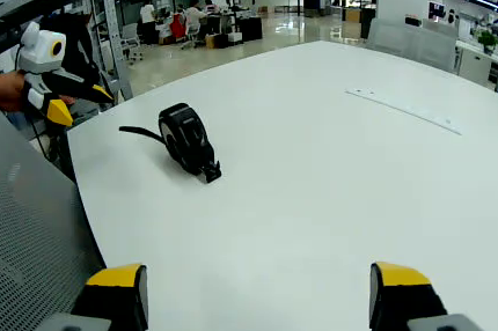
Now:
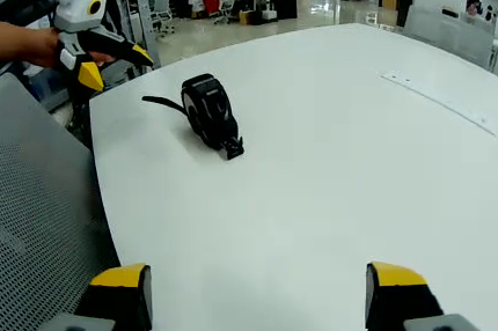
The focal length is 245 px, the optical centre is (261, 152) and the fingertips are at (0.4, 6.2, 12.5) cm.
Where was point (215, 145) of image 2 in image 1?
[194, 170]
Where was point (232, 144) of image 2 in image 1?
[210, 168]
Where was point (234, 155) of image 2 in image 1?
[213, 178]
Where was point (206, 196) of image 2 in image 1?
[190, 218]
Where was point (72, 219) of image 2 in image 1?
[63, 249]
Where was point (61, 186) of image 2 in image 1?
[51, 219]
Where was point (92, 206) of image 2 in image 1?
[82, 237]
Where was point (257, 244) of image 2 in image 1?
[242, 258]
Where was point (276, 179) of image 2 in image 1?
[254, 198]
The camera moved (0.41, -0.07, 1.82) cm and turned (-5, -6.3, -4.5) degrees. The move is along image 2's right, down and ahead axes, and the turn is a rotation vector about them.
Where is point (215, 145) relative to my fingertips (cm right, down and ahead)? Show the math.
In image 1: (194, 170)
Lens distortion: small
Corrected for the turn = (194, 170) rotated by (5, 6.3, 4.5) degrees = (222, 144)
Parallax in x = 222 − 215 = 7 px, too small to triangulate
Depth ≈ 30.9 cm
Right of the camera = (x − centre x) × depth / focal length = (215 − 261) × 30.9 / 245 = -5.8 cm
Down from the camera = (y − centre y) × depth / focal length = (145 − 152) × 30.9 / 245 = -0.9 cm
From the fingertips = (right, down, depth) − fingertips = (-5.8, -0.9, 30.9) − (0.4, 6.2, 12.5) = (-6.2, -7.1, 18.4) cm
Between the fingers? no
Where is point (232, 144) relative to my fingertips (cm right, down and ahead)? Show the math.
In image 1: (210, 168)
Lens distortion: small
Corrected for the turn = (210, 168) rotated by (5, 6.3, 4.5) degrees = (237, 144)
Parallax in x = 237 − 232 = 5 px, too small to triangulate
Depth ≈ 30.5 cm
Right of the camera = (x − centre x) × depth / focal length = (232 − 261) × 30.5 / 245 = -3.6 cm
Down from the camera = (y − centre y) × depth / focal length = (144 − 152) × 30.5 / 245 = -1.0 cm
From the fingertips = (right, down, depth) − fingertips = (-3.6, -1.0, 30.5) − (0.4, 6.2, 12.5) = (-4.0, -7.2, 18.0) cm
Between the fingers? no
